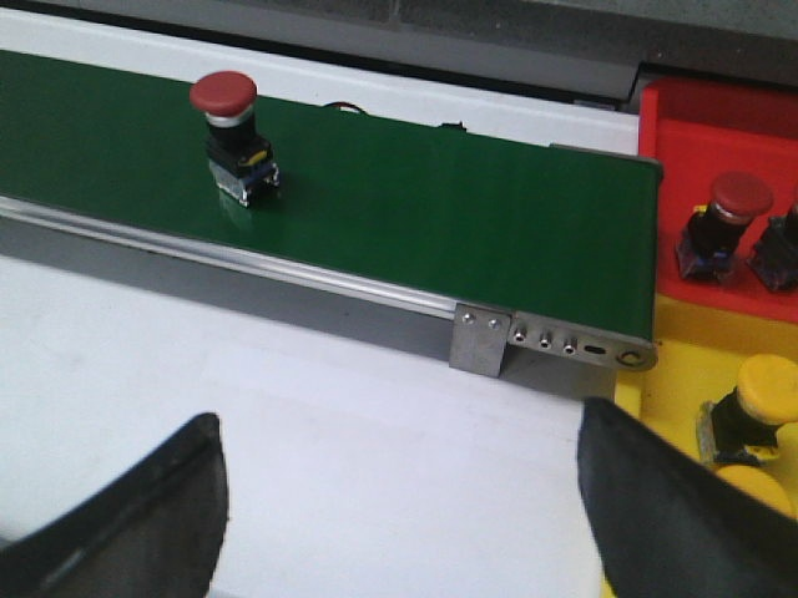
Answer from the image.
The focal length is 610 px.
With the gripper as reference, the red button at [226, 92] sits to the left.
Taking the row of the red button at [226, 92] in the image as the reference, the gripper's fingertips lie below it.
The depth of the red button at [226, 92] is 14.0 inches.
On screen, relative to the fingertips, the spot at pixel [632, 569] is lower.
